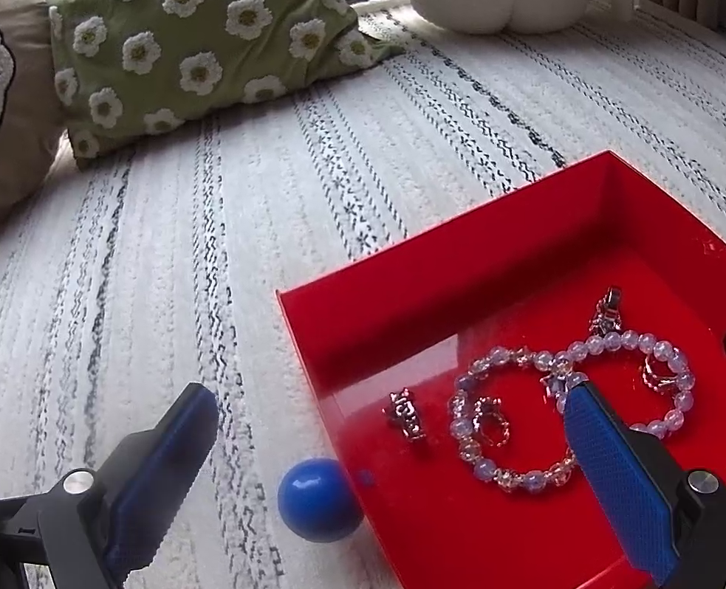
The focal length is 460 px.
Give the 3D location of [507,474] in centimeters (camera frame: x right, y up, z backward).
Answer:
(6.2, -7.9, -18.0)

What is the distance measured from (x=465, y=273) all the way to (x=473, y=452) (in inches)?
3.79

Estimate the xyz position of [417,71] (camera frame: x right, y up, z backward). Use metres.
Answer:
(0.056, 0.234, -0.435)

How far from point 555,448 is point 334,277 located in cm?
13.1

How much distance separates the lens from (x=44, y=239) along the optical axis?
1.281ft

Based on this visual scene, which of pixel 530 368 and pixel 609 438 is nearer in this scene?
pixel 609 438

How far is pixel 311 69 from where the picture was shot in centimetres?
43.4

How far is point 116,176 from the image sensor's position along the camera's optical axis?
43.0 centimetres

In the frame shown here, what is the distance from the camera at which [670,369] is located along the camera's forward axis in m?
0.184

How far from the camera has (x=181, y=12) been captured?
14.43 inches

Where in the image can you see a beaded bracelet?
(535,473)

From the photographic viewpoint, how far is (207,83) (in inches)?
16.05

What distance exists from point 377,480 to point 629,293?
16.9 centimetres

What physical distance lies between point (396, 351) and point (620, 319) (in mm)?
123

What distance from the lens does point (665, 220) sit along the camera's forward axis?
8.07 inches

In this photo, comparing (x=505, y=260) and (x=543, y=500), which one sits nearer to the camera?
(x=543, y=500)

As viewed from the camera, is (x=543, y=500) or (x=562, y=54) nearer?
(x=543, y=500)

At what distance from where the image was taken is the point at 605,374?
0.201 m

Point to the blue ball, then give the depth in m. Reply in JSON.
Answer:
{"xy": [318, 499], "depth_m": 0.153}
